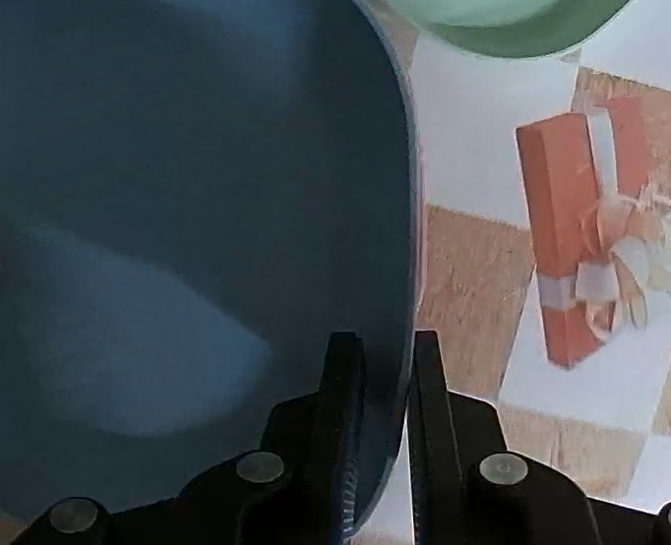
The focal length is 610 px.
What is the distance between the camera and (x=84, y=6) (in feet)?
0.422

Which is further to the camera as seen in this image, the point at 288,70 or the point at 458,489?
the point at 288,70

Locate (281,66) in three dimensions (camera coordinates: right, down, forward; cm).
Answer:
(-1.2, -4.5, 12.8)

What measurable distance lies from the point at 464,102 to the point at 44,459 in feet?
0.594

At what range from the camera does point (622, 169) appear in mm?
201

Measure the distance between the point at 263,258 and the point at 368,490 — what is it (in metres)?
0.057

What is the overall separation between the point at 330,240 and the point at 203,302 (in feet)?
0.118

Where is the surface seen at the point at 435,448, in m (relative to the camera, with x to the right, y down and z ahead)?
(0.015, 0.027, 0.089)

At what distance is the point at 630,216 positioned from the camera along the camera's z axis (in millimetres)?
202

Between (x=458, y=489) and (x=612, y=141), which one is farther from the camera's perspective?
(x=612, y=141)

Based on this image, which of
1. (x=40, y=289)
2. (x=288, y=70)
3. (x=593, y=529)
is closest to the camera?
(x=593, y=529)

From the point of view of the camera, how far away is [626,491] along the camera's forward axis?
20.7cm

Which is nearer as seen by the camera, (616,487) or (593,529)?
(593,529)

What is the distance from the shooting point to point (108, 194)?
143 millimetres

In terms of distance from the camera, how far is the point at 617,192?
202 mm

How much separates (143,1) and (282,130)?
0.046 m

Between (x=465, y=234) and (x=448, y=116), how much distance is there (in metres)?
0.043

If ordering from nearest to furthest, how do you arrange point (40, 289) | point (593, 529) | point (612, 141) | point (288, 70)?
1. point (593, 529)
2. point (288, 70)
3. point (40, 289)
4. point (612, 141)

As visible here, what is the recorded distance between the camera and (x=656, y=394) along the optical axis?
0.668 feet

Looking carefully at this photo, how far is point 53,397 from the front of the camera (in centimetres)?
15.1

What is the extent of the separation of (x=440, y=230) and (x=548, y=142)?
51mm

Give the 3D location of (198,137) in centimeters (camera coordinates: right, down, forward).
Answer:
(-3.2, -3.1, 13.7)

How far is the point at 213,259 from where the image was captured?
0.143m
